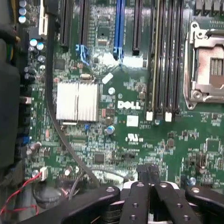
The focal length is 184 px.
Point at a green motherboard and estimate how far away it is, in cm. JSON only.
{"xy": [140, 140], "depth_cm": 21.3}
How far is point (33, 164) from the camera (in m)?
0.21
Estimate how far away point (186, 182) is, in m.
0.21
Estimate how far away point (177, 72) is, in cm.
21.2
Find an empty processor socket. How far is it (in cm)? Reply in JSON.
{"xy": [215, 67], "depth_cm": 21.3}
